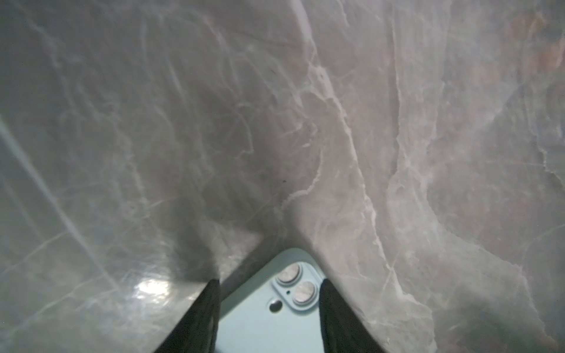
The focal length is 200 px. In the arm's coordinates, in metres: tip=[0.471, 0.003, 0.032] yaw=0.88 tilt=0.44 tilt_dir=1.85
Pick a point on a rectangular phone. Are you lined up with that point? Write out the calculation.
Rectangular phone: pixel (269, 314)
Spot straight below the gripper: (263, 275)
Offset right in the image ≈ 0.004 m
Offset up in the image ≈ -0.024 m
Image right, in the arm's axes = (cos(yaw), sin(yaw)) = (cos(0.88), sin(0.88)) = (0.637, 0.771)
Image up, in the arm's axes = (-sin(yaw), cos(yaw)) = (-0.771, 0.637)
Move = offset right × image right + offset up × image up = 0.004 × (0.637, 0.771) + (-0.024) × (-0.771, 0.637) = (0.021, -0.012) m
Goal = tip + move = (0.471, 0.003) + (0.021, -0.012) = (0.492, -0.009) m
Length of the move = √(0.021² + (-0.012)²) = 0.024 m
Lined up (within 0.02 m)? 0.024 ≥ 0.02, so no
